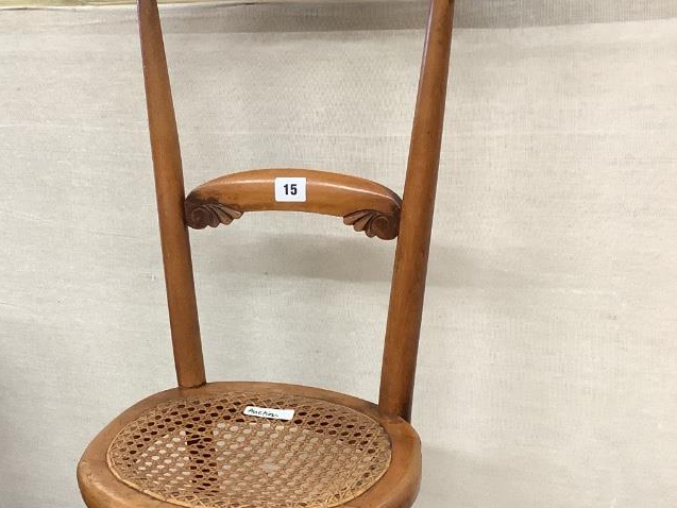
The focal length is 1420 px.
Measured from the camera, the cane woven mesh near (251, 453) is 1.25 m away.
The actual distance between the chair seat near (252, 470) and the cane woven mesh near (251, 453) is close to 0.03 m.
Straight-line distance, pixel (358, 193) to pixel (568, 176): 0.22 m.
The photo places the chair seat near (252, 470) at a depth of 1.23 m.
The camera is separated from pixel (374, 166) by 1.39 m.
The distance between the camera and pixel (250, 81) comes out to 1.40 m.
